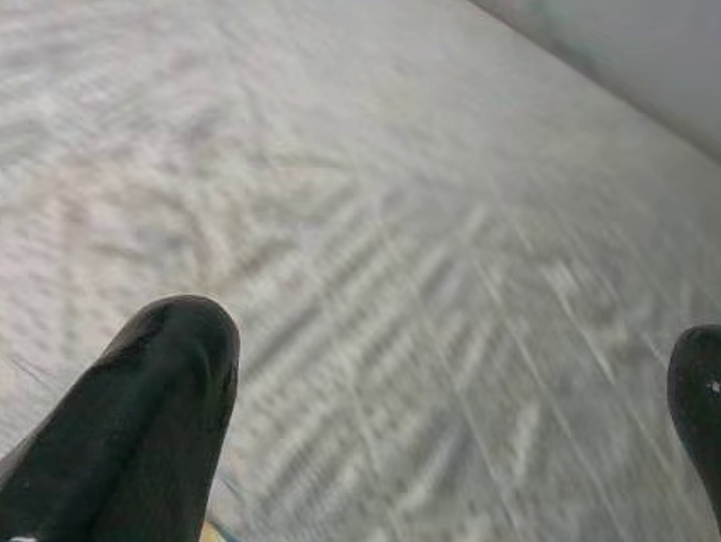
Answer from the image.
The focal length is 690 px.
What's the front-to-back distance from the surface at (x=305, y=102) to the surface at (x=388, y=61), relative to the camera in m? A rough figure will do. Reply in plain English.
Answer: The surface at (x=388, y=61) is more remote from the camera than the surface at (x=305, y=102) by 0.16 m.
Tell me by how much the surface at (x=359, y=7) is farther from the camera than the surface at (x=220, y=524). I need it in m. A rough figure will do. Reply in plain English.
Answer: Along the optical axis, the surface at (x=359, y=7) is offset behind the surface at (x=220, y=524) by 0.66 m.
Estimate how far from the lens the surface at (x=628, y=422) is. I need it in m. A rough figure will do. Reply in plain English.
Answer: From the lens, the surface at (x=628, y=422) is about 0.63 m away.
